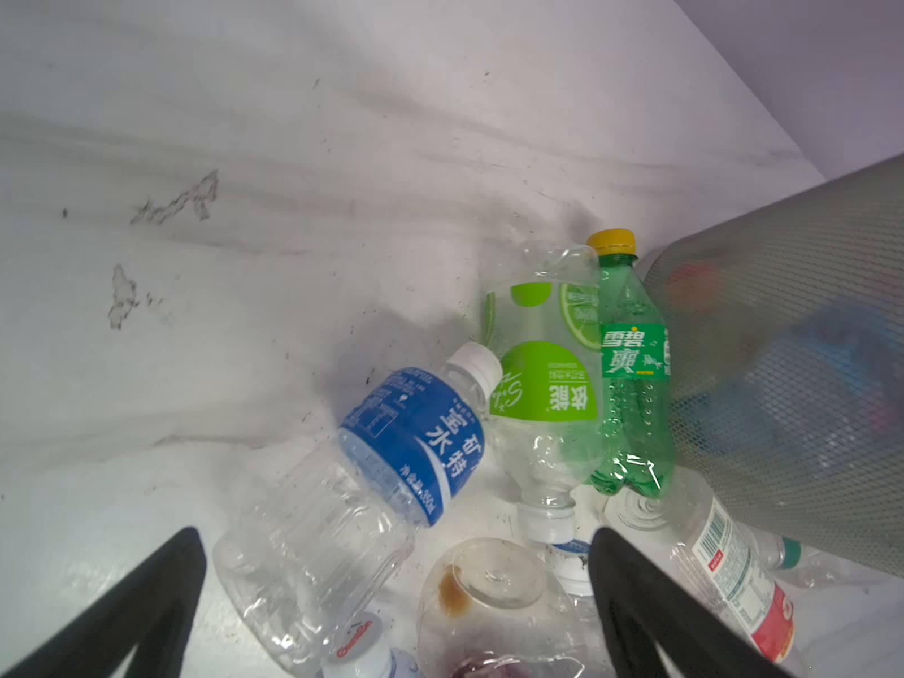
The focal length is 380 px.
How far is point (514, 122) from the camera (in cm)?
28.2
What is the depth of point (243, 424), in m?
0.197
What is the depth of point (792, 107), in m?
0.434
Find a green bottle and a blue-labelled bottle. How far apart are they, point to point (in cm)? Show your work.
Green bottle: at (630, 375), depth ~ 22.9 cm
Blue-labelled bottle: at (396, 446), depth ~ 17.2 cm
Difference in the image plane ~ 14.2 cm
Depth difference = 22.9 - 17.2 = 5.7 cm
Distance = sqrt(difference in the image plane**2 + depth difference**2) = sqrt(14.2**2 + 5.7**2) = 15.3 cm
